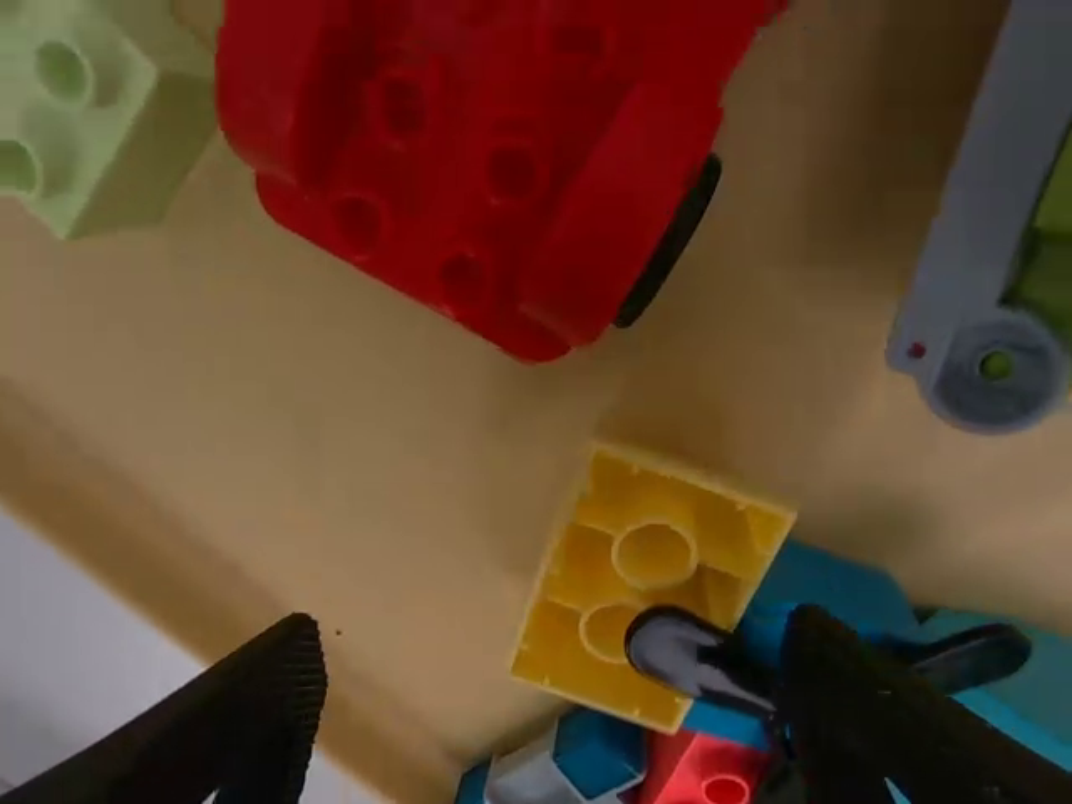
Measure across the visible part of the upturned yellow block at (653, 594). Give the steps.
Real span ~ 3.2 cm
Endpoints: (550, 551), (732, 627)
Apparent span = sqrt((732 - 550)**2 + (627 - 551)**2) = 197 px
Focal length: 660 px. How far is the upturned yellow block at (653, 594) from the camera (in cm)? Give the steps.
Distance from the camera = focal length * real span / apparent span = 660 * 3.2 / 197 = 10.7 cm
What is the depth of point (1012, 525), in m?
0.117
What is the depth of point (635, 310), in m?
0.088
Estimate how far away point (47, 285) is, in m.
0.125
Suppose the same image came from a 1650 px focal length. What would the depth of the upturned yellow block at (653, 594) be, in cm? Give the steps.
Distance from the camera = focal length * real span / apparent span = 1650 * 3.2 / 197 = 26.8 cm
